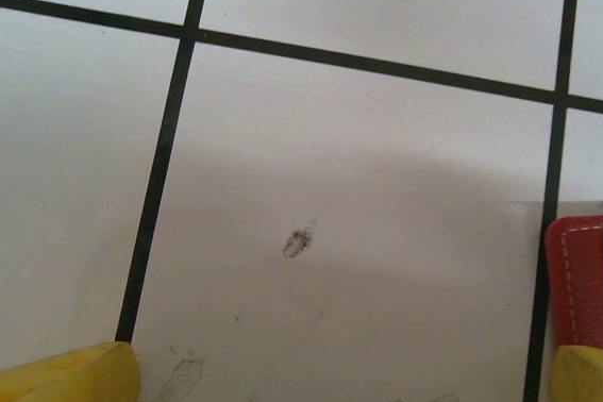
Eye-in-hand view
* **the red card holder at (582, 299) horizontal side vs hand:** right
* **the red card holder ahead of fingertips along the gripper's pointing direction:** 1.4 cm
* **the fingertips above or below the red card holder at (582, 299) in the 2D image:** below
